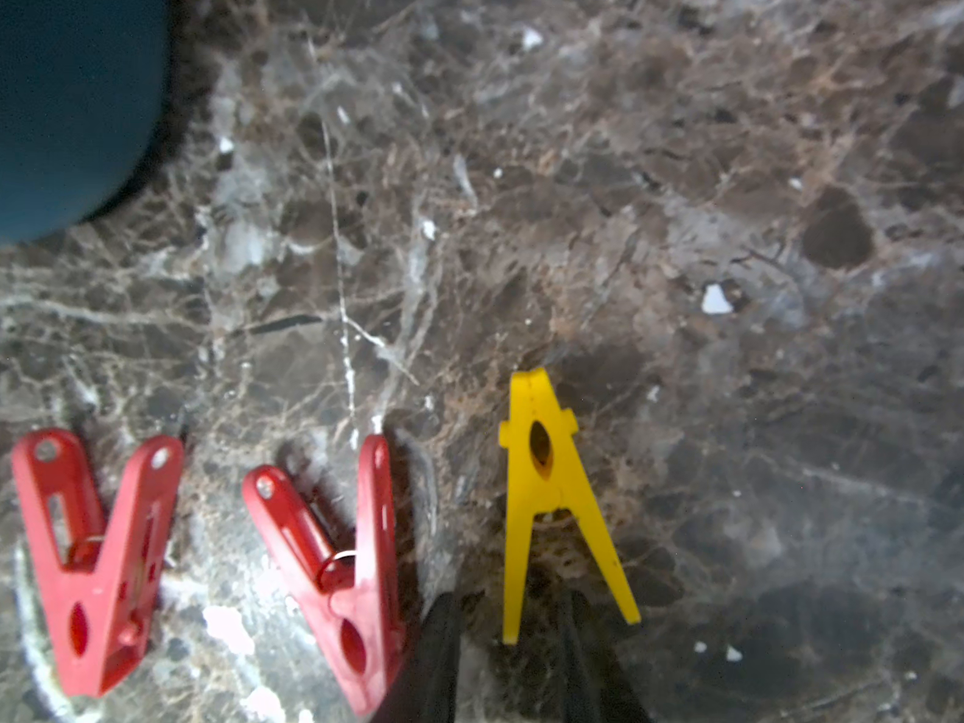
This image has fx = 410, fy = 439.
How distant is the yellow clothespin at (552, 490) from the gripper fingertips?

3.1 cm, roughly.

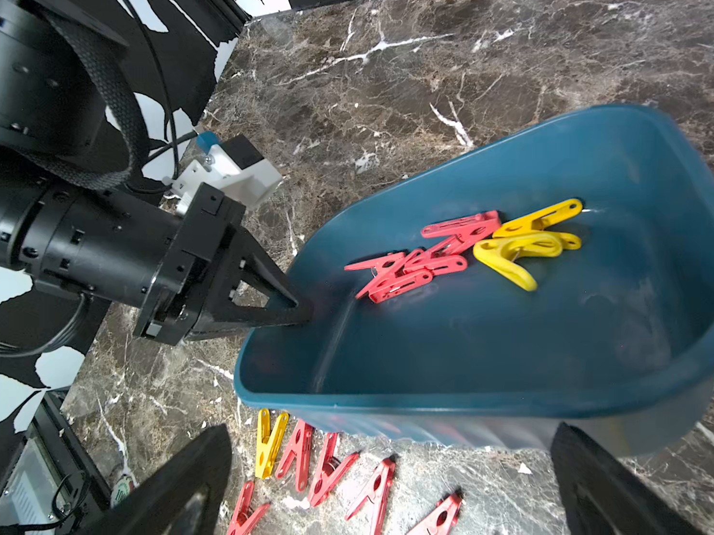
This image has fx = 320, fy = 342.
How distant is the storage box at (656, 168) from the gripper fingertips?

16.2 cm, roughly.

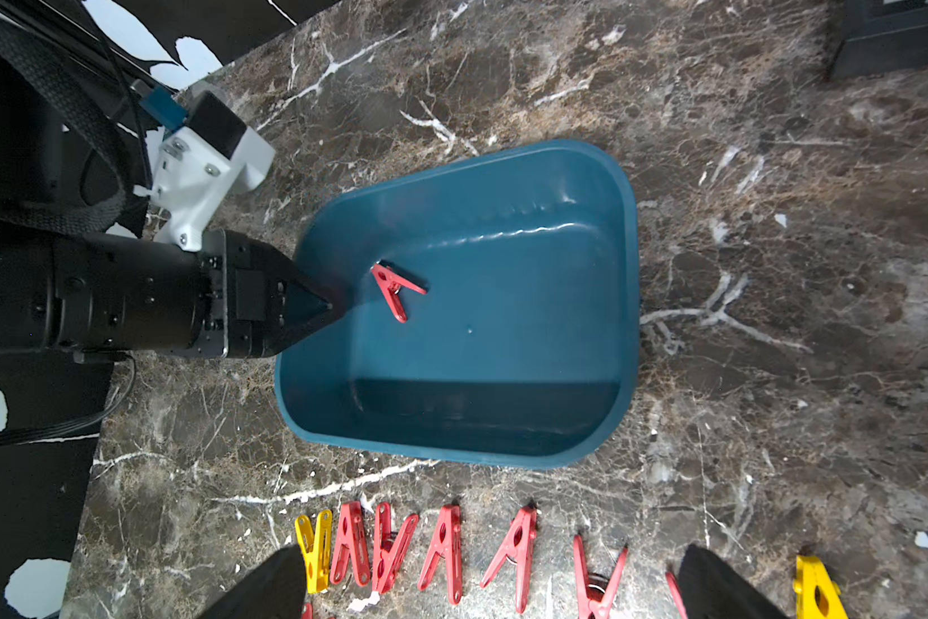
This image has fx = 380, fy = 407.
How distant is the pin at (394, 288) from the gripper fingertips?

24.9 cm, roughly.

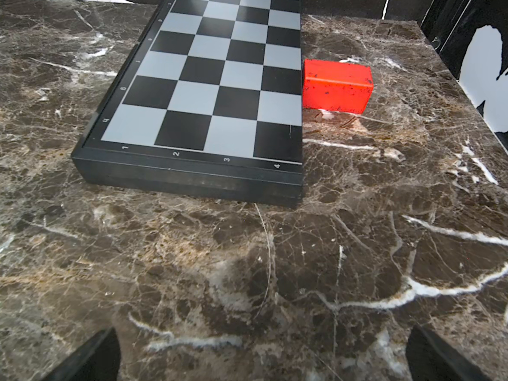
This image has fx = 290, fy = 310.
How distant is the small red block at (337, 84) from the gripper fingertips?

20.2 cm, roughly.

